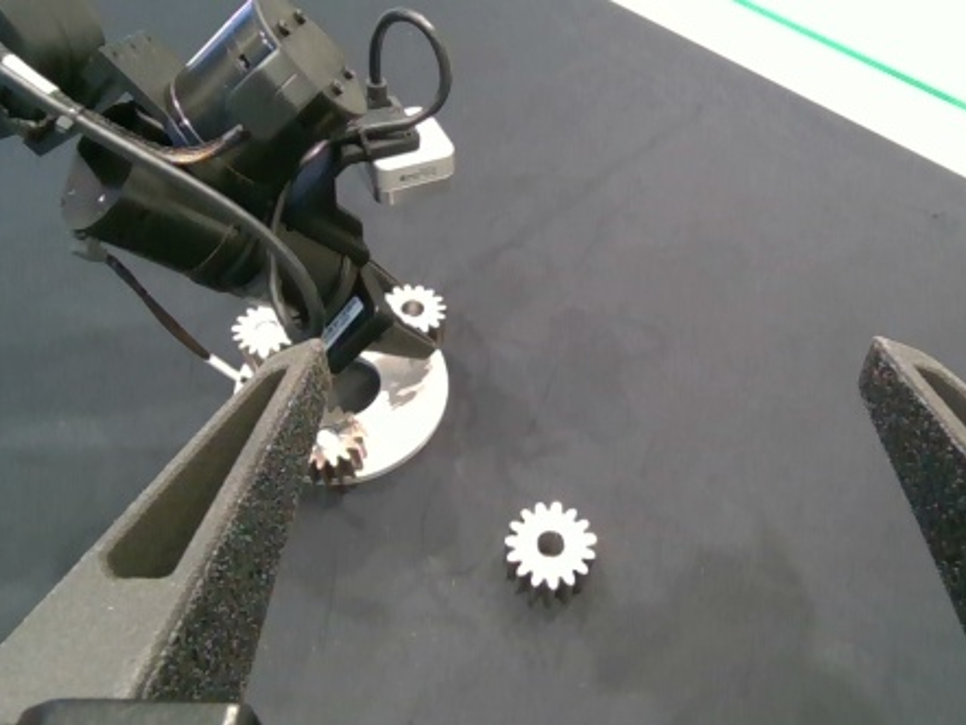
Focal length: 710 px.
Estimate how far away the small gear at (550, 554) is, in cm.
39.4
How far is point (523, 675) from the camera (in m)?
0.39
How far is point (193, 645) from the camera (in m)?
0.07
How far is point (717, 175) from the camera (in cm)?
61.2
